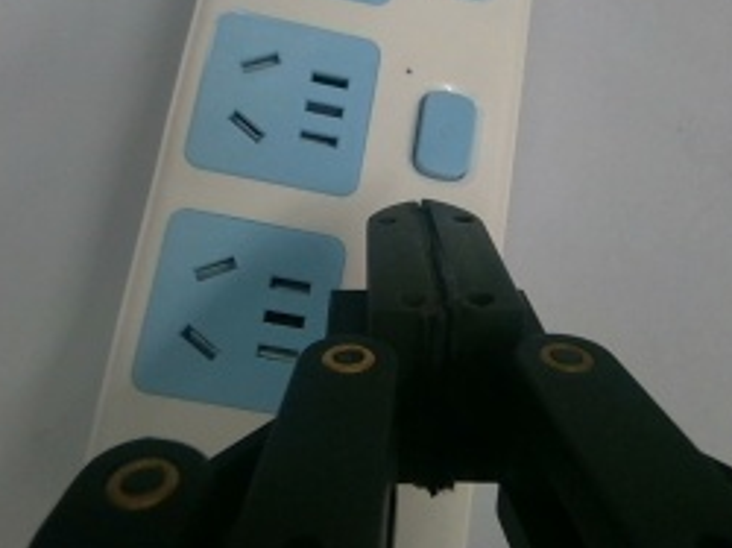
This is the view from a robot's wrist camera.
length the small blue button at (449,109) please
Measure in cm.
1.8 cm.
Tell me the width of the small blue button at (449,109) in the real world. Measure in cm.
1.2 cm.
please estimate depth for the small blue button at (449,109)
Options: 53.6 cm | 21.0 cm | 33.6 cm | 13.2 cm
13.2 cm
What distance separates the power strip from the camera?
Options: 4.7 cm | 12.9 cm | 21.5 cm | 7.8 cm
12.9 cm
